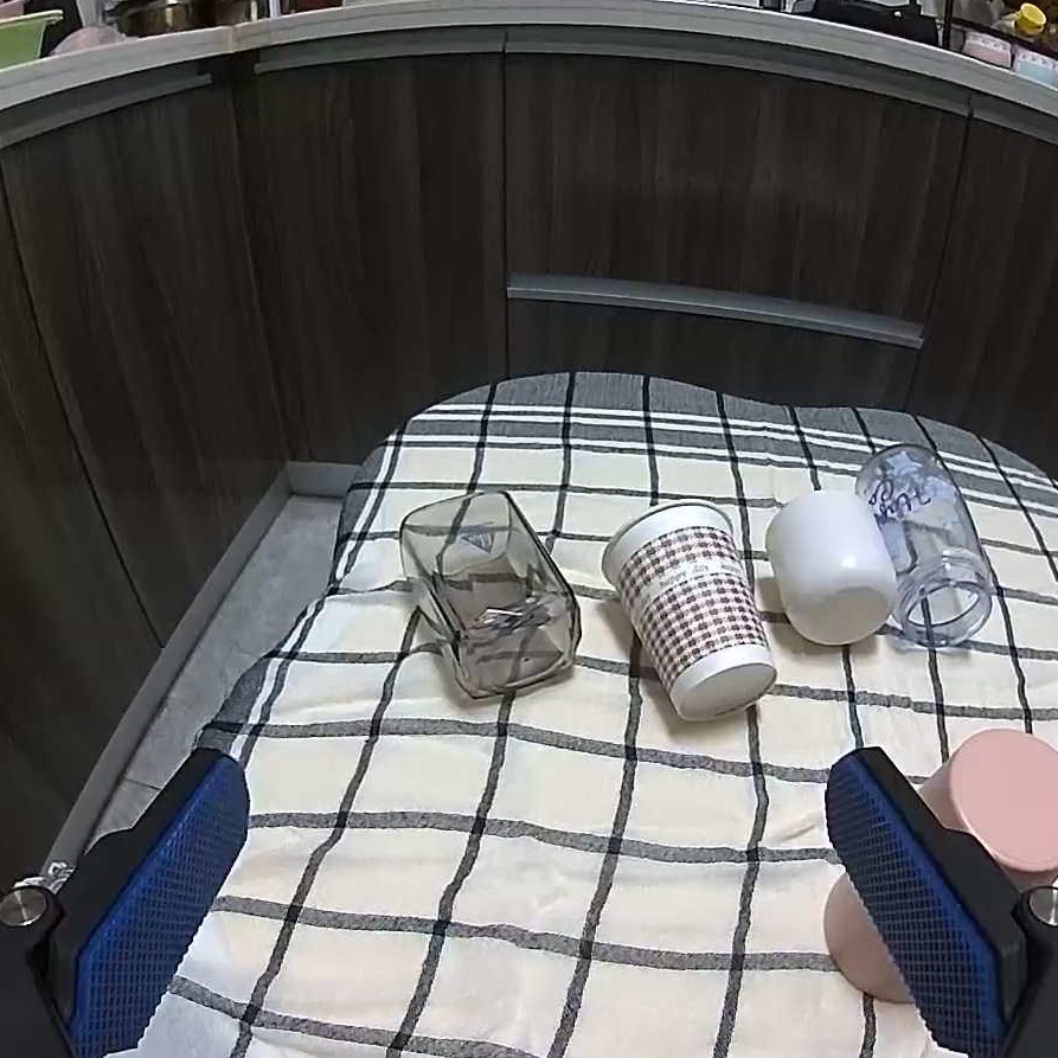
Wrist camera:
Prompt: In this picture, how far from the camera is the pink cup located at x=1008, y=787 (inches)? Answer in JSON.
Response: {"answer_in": 7.5}

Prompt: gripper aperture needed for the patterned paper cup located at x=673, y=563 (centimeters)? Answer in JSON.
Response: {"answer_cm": 5.8}

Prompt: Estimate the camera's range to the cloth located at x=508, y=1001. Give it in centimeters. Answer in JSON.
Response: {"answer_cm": 23.7}

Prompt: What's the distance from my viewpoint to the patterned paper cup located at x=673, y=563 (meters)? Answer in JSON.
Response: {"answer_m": 0.344}

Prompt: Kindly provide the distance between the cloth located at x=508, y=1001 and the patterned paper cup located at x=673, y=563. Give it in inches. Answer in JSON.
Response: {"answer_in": 8.2}

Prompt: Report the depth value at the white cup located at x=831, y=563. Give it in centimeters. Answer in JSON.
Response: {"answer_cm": 35.3}

